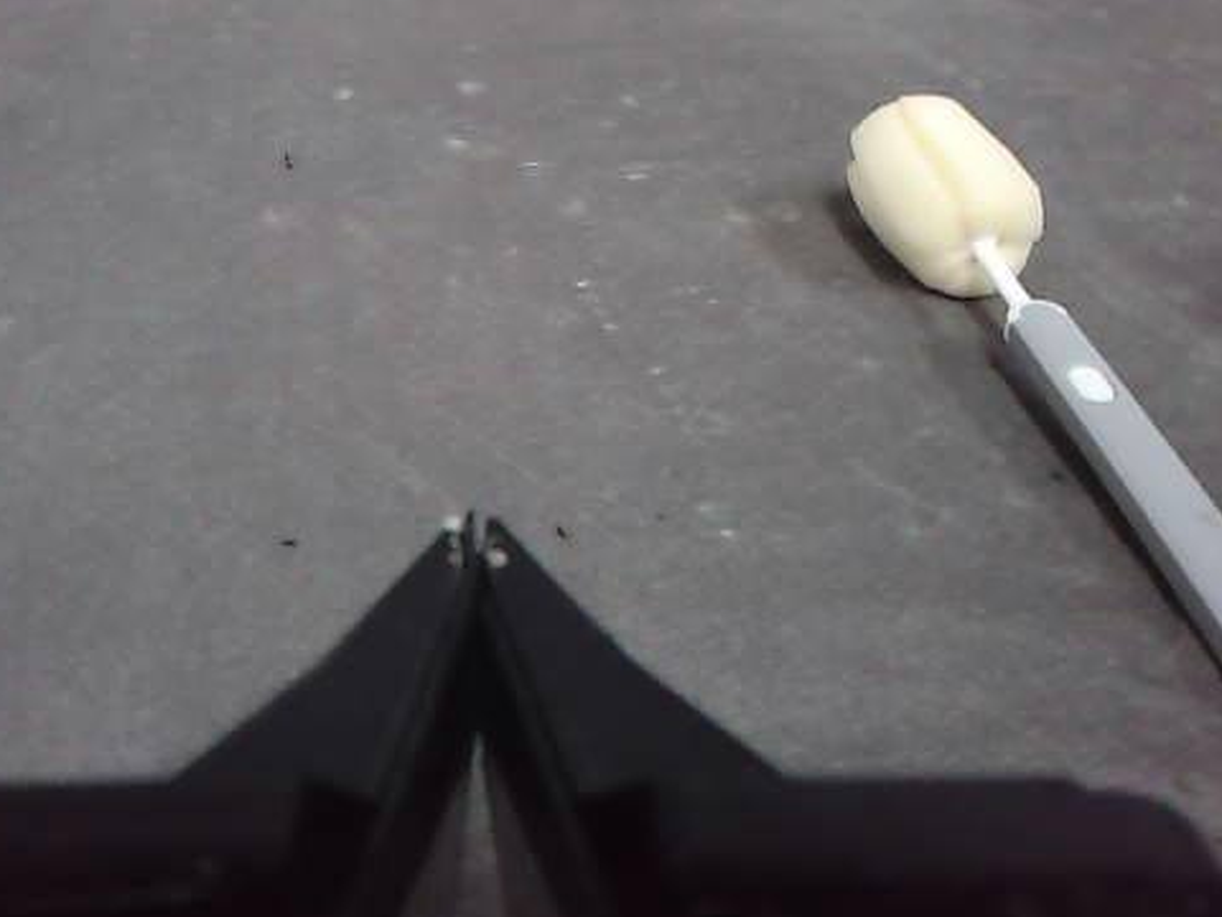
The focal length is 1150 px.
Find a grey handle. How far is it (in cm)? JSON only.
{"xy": [1195, 546], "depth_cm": 28.7}
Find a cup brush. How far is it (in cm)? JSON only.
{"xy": [950, 202], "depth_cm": 39.9}
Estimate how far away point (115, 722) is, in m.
0.259
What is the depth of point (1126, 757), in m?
0.252
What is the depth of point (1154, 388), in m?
0.371
